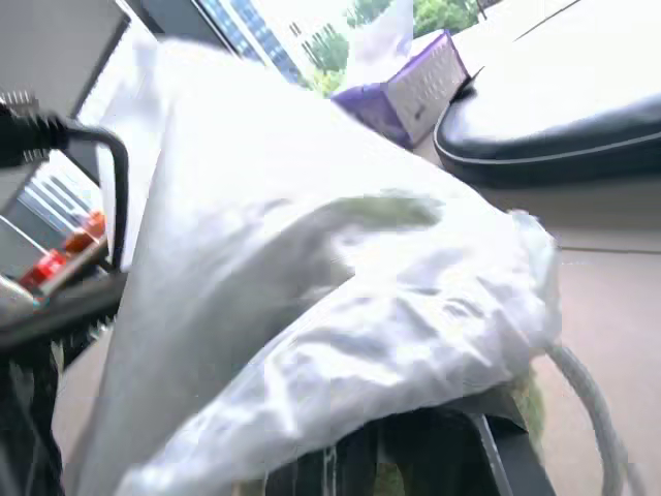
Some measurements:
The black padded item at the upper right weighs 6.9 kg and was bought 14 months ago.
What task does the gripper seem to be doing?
Handling a white plastic bag
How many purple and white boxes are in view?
There is one purple and white box.
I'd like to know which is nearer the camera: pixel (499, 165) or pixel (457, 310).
Pixel (457, 310)
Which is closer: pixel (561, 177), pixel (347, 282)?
Pixel (347, 282)
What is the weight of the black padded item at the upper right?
6.9 kg
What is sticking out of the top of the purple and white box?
A white tissue
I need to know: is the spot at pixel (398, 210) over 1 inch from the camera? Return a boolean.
True
